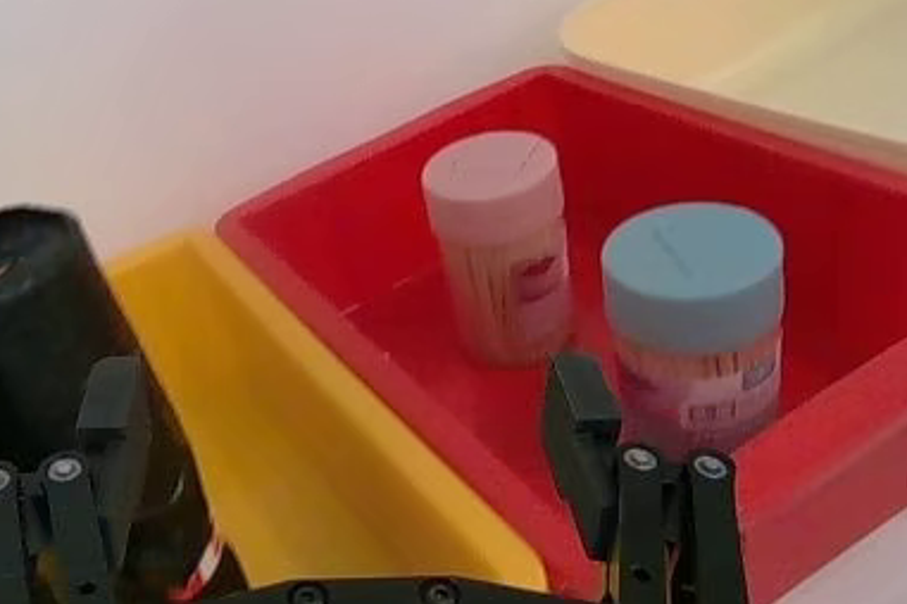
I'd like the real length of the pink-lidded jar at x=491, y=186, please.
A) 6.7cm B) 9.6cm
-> B)
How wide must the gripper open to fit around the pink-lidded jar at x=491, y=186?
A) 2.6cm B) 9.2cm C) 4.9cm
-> C)
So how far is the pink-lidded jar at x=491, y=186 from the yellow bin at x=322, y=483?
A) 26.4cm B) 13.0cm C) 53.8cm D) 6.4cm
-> B)
